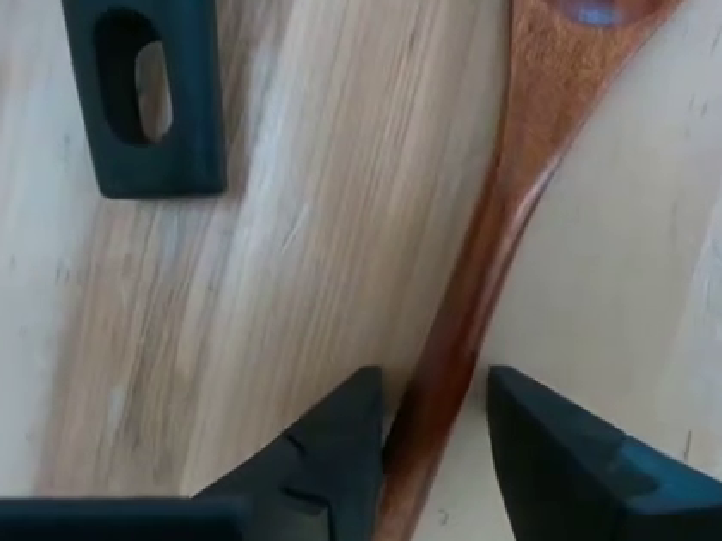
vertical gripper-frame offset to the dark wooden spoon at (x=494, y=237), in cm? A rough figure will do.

3 cm up.

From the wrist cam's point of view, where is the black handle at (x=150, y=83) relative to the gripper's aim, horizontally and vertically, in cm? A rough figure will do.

5 cm to the left; 6 cm up.

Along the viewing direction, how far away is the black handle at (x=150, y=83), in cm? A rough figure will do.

9 cm.

